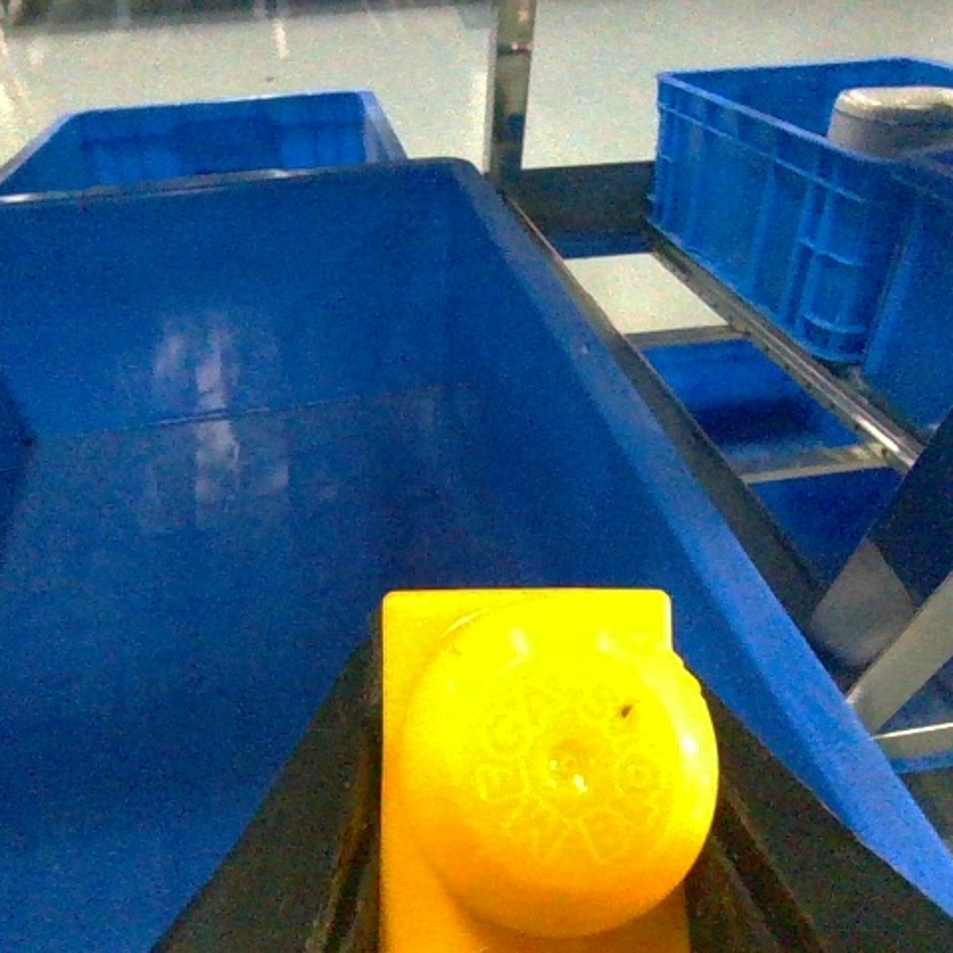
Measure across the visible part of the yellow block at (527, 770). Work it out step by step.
Physical size ≈ 3.1 cm
Opposite edges: (382, 770), (719, 770)
Size in the image = 719 - 382 = 337 px
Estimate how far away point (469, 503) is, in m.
0.515
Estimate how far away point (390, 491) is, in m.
0.528
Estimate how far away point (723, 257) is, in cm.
80.1
